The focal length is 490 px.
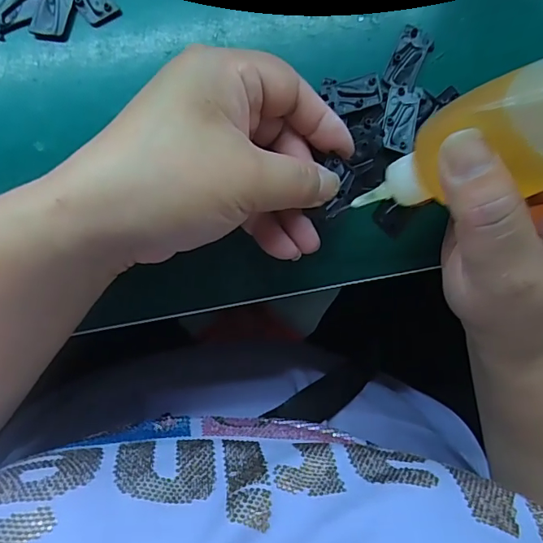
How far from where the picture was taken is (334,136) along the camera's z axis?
9.00 inches

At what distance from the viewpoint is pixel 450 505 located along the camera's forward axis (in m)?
0.19

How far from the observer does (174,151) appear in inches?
6.91

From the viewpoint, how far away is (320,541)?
17.2cm

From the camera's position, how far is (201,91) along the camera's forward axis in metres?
0.18

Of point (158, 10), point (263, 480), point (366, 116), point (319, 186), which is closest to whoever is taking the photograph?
point (263, 480)

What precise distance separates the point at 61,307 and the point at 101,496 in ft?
0.26

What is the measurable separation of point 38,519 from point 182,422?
9.3 cm

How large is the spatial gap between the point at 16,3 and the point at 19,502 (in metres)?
0.23

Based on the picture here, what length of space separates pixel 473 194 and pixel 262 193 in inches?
3.06

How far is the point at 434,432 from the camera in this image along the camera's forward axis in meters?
0.36

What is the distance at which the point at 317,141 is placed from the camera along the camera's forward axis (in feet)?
0.76

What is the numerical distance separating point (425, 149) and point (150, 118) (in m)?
0.10

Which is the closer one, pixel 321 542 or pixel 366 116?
pixel 321 542

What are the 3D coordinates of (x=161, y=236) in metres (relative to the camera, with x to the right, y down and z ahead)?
(-0.042, -0.013, 0.185)

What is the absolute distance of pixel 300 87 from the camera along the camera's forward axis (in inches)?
8.53

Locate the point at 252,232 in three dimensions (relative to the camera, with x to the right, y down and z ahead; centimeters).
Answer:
(-0.9, -1.9, 23.6)

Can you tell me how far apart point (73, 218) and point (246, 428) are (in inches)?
5.39

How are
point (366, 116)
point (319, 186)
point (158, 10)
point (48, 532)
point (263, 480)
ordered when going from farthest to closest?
point (158, 10), point (366, 116), point (319, 186), point (263, 480), point (48, 532)

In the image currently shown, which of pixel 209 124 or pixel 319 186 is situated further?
pixel 319 186

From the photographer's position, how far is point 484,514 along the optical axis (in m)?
0.19

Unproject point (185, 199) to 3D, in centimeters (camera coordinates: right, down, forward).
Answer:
(-3.1, -2.6, 17.8)

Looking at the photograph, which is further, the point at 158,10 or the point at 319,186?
the point at 158,10
